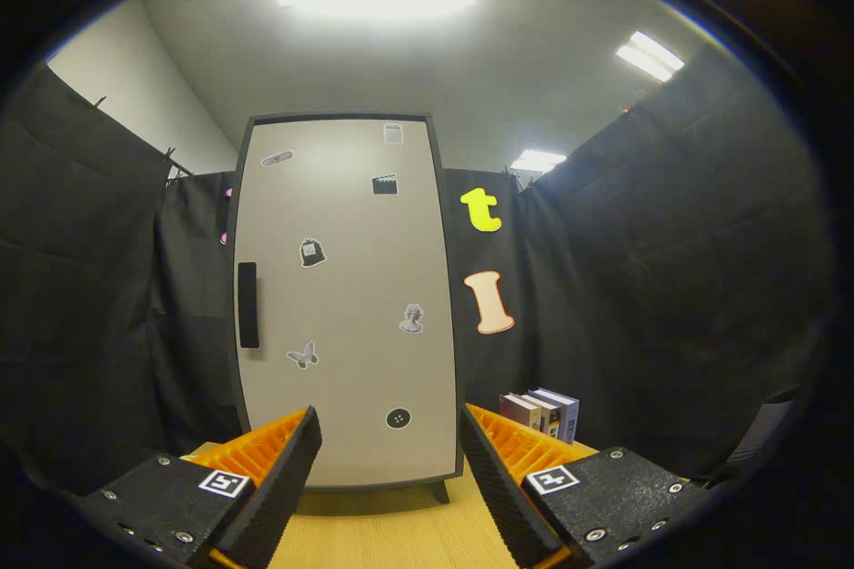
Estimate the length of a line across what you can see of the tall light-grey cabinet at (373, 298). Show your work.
Physical size: about 31.9 cm
Edges: (235, 306), (451, 295)
Size in the image = sqrt((451 - 235)^2 + (306 - 295)^2) = 216 px
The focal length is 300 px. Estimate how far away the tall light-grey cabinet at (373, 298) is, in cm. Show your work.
Depth = focal length * physical size / size in the image = 300 * 31.9 / 216 = 44.3 cm
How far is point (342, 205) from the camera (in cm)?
44.5
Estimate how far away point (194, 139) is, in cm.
152.6
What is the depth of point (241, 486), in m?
0.062
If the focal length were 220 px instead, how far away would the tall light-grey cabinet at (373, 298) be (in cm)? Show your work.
Depth = focal length * physical size / size in the image = 220 * 31.9 / 216 = 32.5 cm
